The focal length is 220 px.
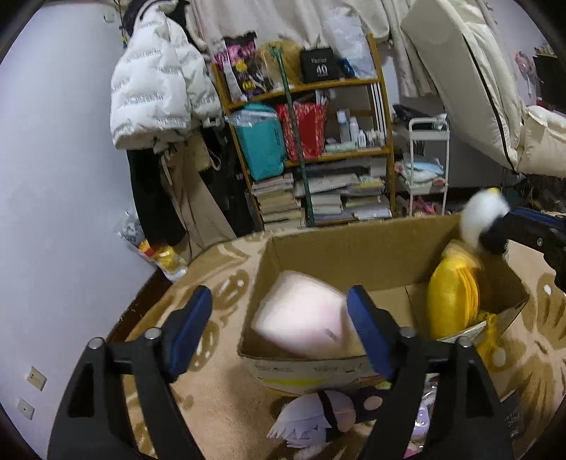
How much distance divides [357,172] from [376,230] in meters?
0.87

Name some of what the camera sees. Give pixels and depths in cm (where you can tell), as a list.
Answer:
- yellow plush (453, 301)
- pink pillow (301, 315)
- beige patterned blanket (212, 407): 18.2 cm
- cardboard box (354, 248): 23.7 cm
- pale purple plush (311, 421)

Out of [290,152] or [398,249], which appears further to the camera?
[290,152]

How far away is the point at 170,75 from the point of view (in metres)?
0.54

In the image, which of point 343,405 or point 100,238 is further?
point 100,238

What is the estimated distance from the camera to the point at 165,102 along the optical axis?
1.760ft

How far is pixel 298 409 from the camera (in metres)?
0.12

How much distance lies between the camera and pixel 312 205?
103.7cm

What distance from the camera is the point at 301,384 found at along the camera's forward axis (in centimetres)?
14.7

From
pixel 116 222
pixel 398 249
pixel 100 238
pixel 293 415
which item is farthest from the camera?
pixel 116 222

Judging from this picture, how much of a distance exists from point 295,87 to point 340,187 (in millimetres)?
506

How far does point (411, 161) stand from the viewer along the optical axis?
2.339ft

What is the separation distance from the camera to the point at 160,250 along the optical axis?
0.93 m

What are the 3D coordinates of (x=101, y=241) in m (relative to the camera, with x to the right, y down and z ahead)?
(-0.831, 0.048, 0.762)

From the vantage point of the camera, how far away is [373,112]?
0.95m

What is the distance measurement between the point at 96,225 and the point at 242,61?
0.96 m

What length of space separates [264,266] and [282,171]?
0.79m

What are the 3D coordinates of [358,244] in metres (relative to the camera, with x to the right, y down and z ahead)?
(0.088, 0.015, 0.234)
